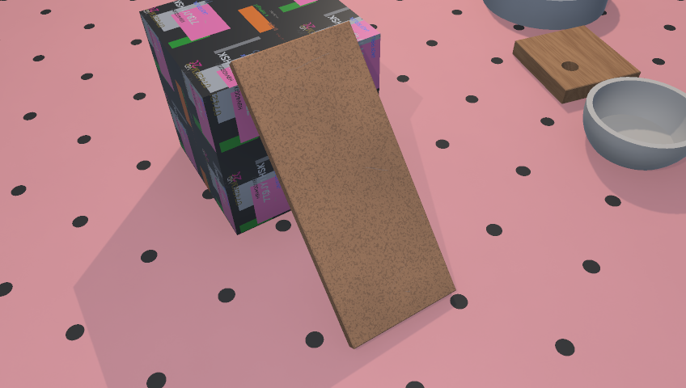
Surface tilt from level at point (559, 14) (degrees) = 90 deg
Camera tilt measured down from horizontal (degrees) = 47 deg
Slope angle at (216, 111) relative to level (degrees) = 90 deg
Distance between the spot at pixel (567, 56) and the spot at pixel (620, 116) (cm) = 6.0 cm
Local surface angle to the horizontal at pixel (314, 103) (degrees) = 46 deg
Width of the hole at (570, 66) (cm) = 1.1 cm
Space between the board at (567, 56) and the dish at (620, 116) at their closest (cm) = 1.5 cm
